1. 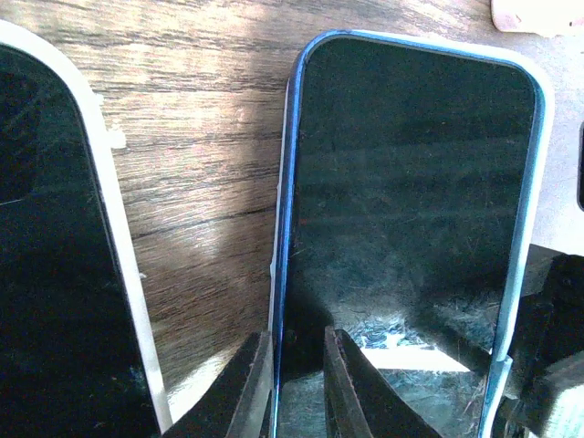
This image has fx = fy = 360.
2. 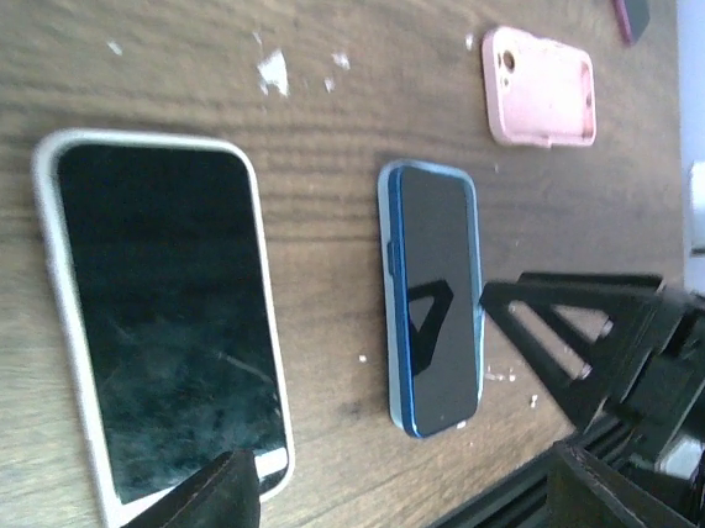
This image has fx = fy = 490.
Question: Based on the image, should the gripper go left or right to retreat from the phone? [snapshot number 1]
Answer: Left.

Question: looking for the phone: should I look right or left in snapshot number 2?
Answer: Left.

